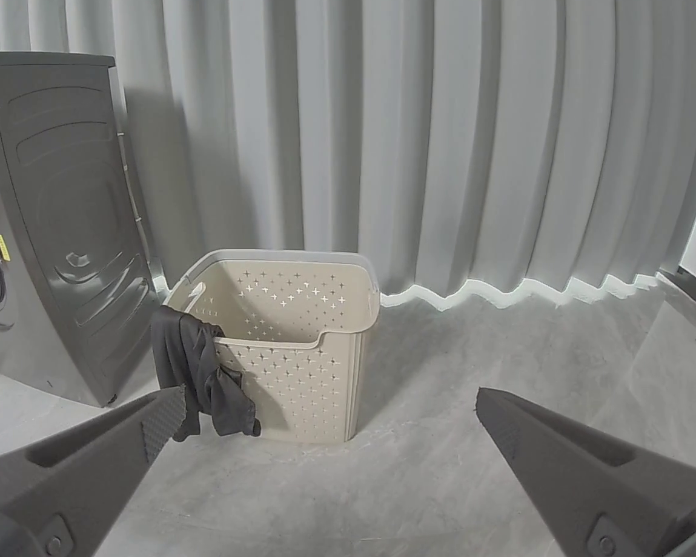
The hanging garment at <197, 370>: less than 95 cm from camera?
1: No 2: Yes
2: Yes

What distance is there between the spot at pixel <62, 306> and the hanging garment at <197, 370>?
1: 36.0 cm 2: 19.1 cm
1: 36.0 cm

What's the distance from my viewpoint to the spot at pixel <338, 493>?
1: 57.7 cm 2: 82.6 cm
1: 57.7 cm

